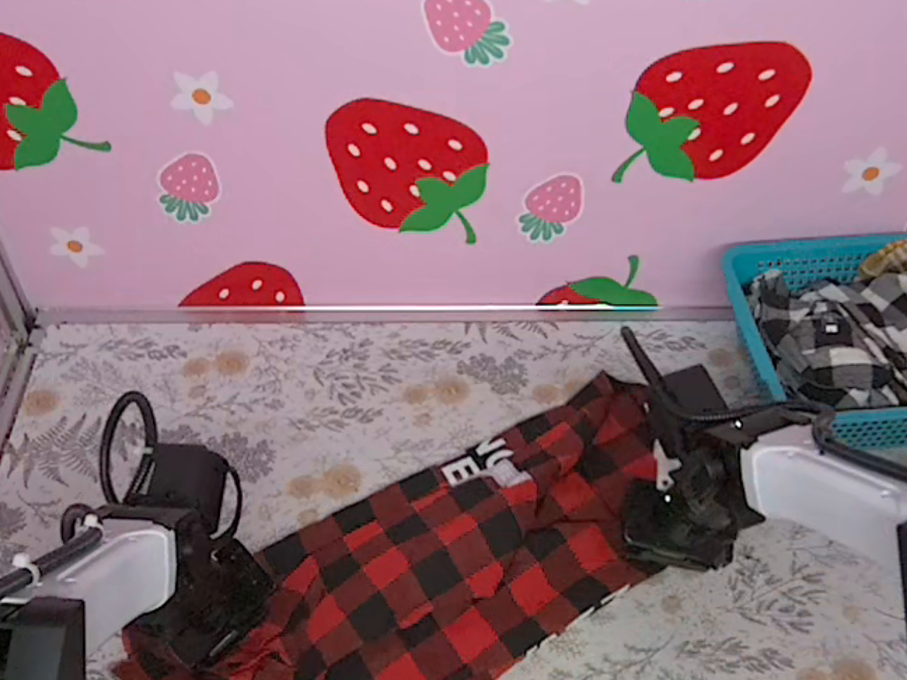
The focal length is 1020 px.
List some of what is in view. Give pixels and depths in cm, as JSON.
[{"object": "black white plaid shirt", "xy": [861, 344], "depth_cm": 107.9}]
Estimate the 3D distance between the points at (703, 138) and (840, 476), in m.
0.542
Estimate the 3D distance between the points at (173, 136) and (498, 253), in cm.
38.6
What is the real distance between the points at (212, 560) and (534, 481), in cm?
36.6
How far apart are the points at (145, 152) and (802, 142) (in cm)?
70.7
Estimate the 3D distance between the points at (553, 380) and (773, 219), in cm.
31.6
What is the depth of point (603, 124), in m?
1.082
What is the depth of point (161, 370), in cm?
118.4
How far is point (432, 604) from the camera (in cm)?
96.0
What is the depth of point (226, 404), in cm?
115.2
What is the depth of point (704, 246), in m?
1.205
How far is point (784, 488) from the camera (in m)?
0.706
